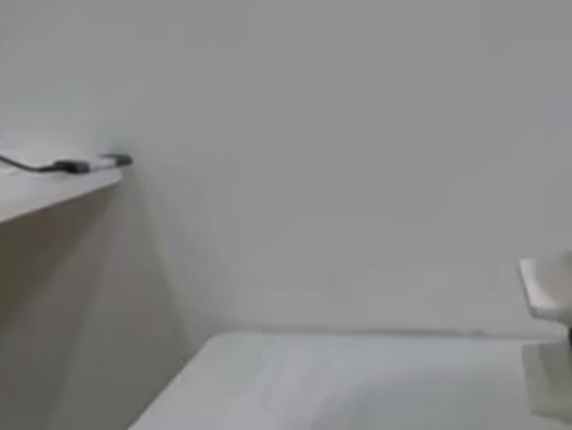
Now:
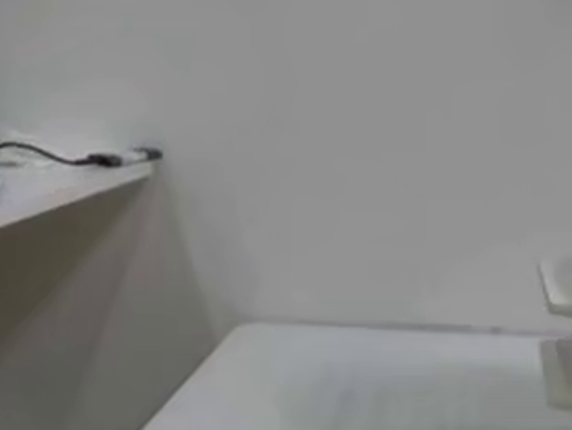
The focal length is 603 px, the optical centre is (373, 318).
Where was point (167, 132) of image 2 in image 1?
[134, 136]
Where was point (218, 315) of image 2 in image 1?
[193, 324]
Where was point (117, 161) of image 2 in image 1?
[85, 168]
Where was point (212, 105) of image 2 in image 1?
[183, 108]
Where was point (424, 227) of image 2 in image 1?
[403, 230]
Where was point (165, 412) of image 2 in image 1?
[137, 427]
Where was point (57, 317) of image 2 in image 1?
[27, 330]
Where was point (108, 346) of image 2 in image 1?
[81, 359]
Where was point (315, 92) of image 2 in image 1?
[288, 93]
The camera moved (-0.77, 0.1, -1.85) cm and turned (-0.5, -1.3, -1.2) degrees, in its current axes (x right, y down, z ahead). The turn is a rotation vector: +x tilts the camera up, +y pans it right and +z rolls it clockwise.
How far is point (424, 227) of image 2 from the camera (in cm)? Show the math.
Match in image 1: (403, 230)
Lens distortion: small
Corrected for the turn = (403, 230) rotated by (0.5, 1.3, 1.2) degrees = (419, 225)
Shift in x = 419 - 424 = -5 px, too small to triangulate
Depth by eye ≈ 70.5 cm
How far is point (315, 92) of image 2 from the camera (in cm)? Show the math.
Match in image 1: (288, 93)
Lens distortion: small
Corrected for the turn = (288, 93) rotated by (0.5, 1.3, 1.2) degrees = (306, 86)
Shift in x = 306 - 315 = -9 px, too small to triangulate
Depth by eye ≈ 66.7 cm
